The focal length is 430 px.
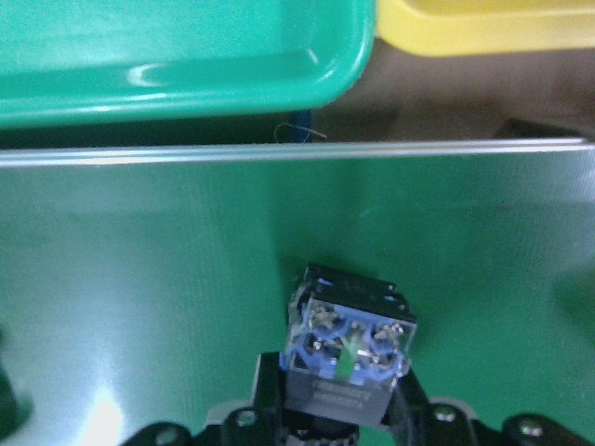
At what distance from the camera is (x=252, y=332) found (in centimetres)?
16.5

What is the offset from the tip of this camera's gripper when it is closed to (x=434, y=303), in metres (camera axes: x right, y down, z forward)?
(0.039, -0.029, 0.002)

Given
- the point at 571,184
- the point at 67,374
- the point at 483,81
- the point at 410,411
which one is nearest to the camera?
the point at 410,411

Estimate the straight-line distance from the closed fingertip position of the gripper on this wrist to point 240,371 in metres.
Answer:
0.04

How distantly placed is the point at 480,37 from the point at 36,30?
0.18 m

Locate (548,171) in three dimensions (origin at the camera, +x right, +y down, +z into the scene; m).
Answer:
(0.083, -0.016, 0.145)

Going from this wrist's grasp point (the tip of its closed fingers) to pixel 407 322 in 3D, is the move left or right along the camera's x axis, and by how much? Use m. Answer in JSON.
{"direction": "right", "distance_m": 0.022}

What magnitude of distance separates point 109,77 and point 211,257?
93mm

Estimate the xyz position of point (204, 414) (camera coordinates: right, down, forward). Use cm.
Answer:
(-4.1, 8.1, 17.9)

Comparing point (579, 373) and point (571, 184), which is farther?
point (579, 373)

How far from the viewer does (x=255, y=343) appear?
0.548 ft

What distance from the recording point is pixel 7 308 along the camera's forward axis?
6.32 inches

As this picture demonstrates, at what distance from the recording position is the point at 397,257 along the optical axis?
0.15 m

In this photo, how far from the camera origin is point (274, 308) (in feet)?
0.53

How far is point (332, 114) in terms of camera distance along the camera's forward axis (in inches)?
7.95

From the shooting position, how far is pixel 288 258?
15.4cm

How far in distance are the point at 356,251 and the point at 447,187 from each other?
38 millimetres

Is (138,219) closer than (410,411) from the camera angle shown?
No

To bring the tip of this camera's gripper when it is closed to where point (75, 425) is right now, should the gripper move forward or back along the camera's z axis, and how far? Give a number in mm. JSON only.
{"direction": "forward", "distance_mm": 20}

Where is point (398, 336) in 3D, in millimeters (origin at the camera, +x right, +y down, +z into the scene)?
(30, 37, 136)

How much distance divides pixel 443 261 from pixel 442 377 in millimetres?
52

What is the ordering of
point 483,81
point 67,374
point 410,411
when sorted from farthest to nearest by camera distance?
point 483,81, point 67,374, point 410,411

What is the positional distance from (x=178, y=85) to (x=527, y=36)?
138 millimetres

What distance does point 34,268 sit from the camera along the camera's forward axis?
0.15 meters

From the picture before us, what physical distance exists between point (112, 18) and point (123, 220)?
0.09 m

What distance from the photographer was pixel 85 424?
17.9cm

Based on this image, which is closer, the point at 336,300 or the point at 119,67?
the point at 336,300
